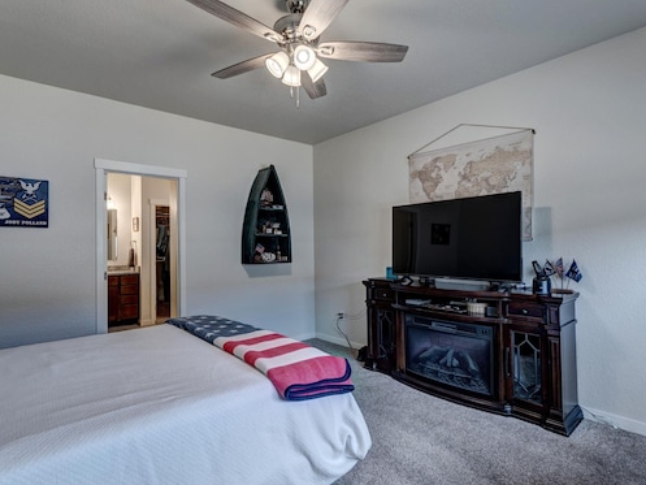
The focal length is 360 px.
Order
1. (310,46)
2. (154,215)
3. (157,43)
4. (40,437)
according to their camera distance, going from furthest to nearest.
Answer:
(154,215)
(157,43)
(310,46)
(40,437)

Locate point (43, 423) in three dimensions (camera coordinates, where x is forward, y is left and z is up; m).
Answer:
(1.13, 0.89, -0.58)

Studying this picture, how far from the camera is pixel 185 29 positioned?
7.31ft

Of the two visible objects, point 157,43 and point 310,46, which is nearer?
point 310,46

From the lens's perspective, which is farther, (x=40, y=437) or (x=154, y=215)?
(x=154, y=215)

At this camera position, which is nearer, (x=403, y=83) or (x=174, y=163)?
(x=403, y=83)

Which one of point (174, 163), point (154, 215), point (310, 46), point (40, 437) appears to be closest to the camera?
point (40, 437)

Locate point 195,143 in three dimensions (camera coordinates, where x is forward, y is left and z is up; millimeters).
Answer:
(3783, 1352, 1047)

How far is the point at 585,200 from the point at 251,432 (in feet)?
8.74

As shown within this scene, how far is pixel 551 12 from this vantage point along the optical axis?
2169 millimetres

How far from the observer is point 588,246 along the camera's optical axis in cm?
260

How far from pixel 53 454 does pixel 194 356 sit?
2.68 ft

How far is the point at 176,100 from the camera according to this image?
3.28 metres

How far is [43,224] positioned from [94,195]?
0.45m

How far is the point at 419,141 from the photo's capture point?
3.60 metres

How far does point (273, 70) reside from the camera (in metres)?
2.02

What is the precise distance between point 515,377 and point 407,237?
139cm

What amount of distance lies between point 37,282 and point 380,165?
335cm

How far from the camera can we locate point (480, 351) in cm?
279

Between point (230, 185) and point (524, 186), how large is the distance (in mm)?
2877

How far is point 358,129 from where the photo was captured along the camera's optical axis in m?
4.20

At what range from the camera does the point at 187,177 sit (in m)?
3.72

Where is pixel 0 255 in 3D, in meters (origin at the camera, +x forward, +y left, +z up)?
(2.71, 2.48, -0.10)
